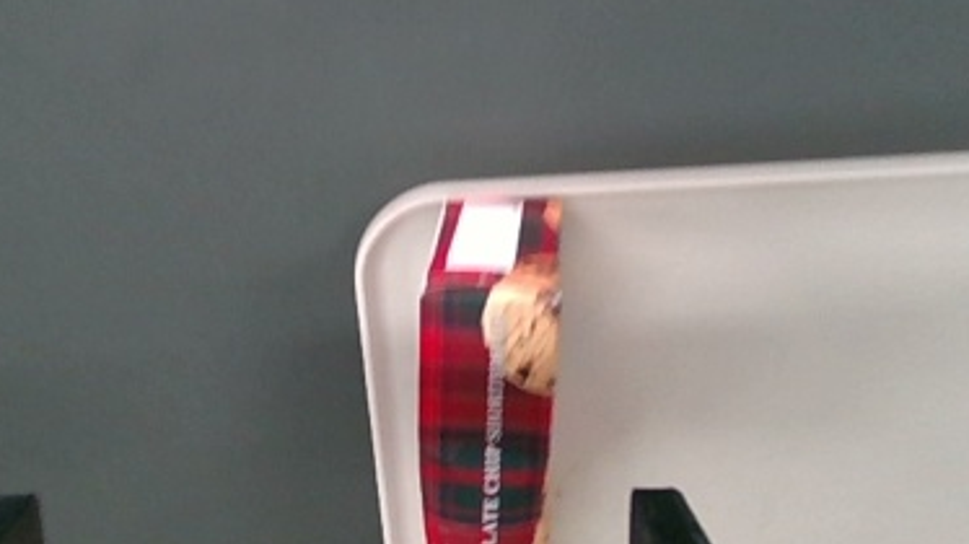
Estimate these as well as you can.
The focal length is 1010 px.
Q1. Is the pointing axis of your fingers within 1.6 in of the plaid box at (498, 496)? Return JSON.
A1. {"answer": false}

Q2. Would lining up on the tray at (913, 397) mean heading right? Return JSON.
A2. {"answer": true}

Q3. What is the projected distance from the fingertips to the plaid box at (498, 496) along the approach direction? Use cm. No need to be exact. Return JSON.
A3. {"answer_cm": 12}

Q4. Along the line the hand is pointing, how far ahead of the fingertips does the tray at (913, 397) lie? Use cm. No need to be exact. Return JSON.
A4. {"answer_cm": 21}

